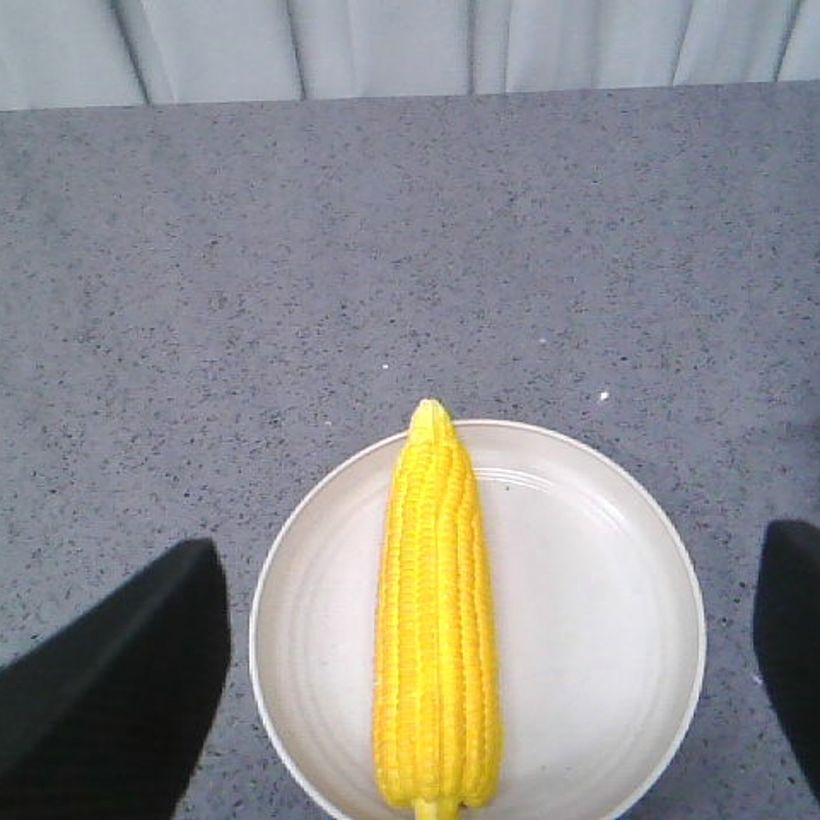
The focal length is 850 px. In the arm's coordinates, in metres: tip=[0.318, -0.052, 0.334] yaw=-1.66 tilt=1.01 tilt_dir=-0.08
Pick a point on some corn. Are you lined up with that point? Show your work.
Corn: at (434, 699)
Going straight down, the gripper lands: below the image
Gap right in the image ≈ -0.019 m
Gap up in the image ≈ 0.044 m
Image right, in the arm's axes = (cos(yaw), sin(yaw)) = (cos(-1.66), sin(-1.66)) = (-0.089, -0.996)
Image up, in the arm's axes = (-sin(yaw), cos(yaw)) = (0.996, -0.089)
Move = gap right · image right + gap up · image up = -0.019 · (-0.089, -0.996) + 0.044 · (0.996, -0.089) = (0.046, 0.015) m
Goal = tip + move = (0.318, -0.052) + (0.046, 0.015) = (0.364, -0.037) m
Length of the move = √(0.046² + 0.015²) = 0.048 m
Lined up (within 0.02 m)? 0.048 ≥ 0.02, so no
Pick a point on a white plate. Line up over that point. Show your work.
White plate: at (598, 602)
Going straight down, the gripper lands: below the image
Gap right in the image ≈ 0.052 m
Gap up in the image ≈ 0.099 m
Image right, in the arm's axes = (cos(yaw), sin(yaw)) = (cos(-1.66), sin(-1.66)) = (-0.089, -0.996)
Image up, in the arm's axes = (-sin(yaw), cos(yaw)) = (0.996, -0.089)
Move = gap right · image right + gap up · image up = 0.052 · (-0.089, -0.996) + 0.099 · (0.996, -0.089) = (0.094, -0.061) m
Goal = tip + move = (0.318, -0.052) + (0.094, -0.061) = (0.412, -0.113) m
Length of the move = √(0.094² + (-0.061)²) = 0.112 m
Lined up already (within 0.02 m)? 0.112 ≥ 0.02, so no
